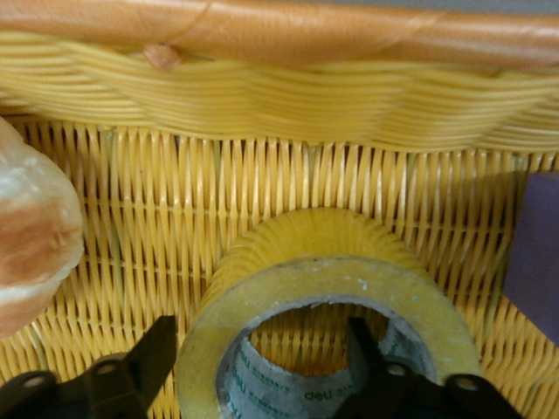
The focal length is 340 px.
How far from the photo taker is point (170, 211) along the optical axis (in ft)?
0.51

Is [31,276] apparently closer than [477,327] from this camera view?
Yes

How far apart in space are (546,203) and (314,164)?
93 millimetres

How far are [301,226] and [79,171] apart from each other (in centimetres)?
10.1

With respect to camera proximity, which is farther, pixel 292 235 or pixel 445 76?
pixel 292 235

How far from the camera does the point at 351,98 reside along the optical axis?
10.2 cm

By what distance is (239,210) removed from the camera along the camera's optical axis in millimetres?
156

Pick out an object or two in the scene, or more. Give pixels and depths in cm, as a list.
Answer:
- tape (314, 289): 11.0 cm
- croissant (31, 236): 11.5 cm
- tray (289, 158): 14.7 cm

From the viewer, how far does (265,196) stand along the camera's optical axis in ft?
0.50

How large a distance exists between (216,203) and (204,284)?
0.143 ft

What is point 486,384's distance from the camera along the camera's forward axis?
99 millimetres

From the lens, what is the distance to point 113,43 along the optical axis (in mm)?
85

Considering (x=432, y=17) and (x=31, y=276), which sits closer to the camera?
(x=432, y=17)

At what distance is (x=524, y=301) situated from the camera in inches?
5.73

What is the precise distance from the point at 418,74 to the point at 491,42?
17 millimetres

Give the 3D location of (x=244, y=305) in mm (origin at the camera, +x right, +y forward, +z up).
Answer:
(-13, 112, -30)

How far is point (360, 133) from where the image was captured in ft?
0.43

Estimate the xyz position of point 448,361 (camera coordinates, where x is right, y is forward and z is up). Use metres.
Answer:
(0.059, 0.118, -0.052)
